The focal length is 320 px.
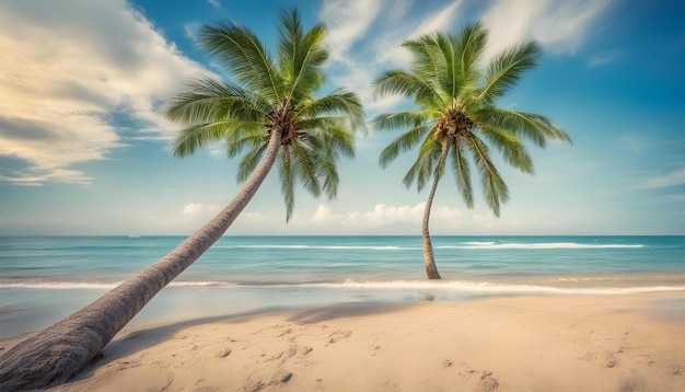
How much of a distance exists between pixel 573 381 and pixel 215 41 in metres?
9.42

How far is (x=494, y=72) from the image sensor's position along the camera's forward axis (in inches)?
451

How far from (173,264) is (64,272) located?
1663cm

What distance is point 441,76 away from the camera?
1173cm

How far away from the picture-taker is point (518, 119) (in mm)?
11016

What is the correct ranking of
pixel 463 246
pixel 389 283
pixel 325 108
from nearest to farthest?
pixel 325 108 → pixel 389 283 → pixel 463 246

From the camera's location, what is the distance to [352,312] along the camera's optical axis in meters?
6.25

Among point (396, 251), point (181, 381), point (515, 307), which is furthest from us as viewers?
point (396, 251)

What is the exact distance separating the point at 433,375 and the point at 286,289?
7.82 meters

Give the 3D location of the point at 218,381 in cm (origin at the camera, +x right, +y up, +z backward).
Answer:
(-125, -187, -322)

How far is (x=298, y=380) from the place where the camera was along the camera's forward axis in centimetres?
321

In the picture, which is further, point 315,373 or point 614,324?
point 614,324

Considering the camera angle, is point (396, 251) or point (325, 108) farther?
point (396, 251)

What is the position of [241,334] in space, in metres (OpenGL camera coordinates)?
(-1.49, -2.04, -4.71)

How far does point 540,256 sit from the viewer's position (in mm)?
28891

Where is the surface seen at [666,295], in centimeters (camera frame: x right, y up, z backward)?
(829, -253, -817)

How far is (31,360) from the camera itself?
10.3 feet

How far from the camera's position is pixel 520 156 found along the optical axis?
39.4 ft

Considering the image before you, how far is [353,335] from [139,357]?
106 inches

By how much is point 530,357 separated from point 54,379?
16.1 ft

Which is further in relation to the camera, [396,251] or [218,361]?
[396,251]

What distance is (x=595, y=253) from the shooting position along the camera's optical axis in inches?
1293

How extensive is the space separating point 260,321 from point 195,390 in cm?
262
